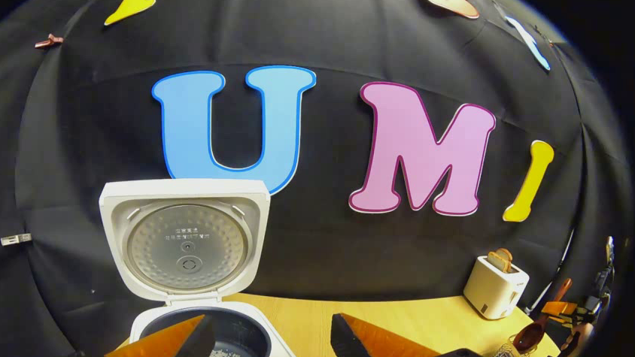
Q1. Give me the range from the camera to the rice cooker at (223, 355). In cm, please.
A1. 30.2

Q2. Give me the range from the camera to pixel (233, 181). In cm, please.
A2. 32.7

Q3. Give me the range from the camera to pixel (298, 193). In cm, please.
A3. 48.6

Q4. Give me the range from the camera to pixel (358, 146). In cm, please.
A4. 46.8

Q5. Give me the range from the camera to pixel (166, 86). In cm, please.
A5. 40.2

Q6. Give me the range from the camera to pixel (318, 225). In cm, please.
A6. 51.1

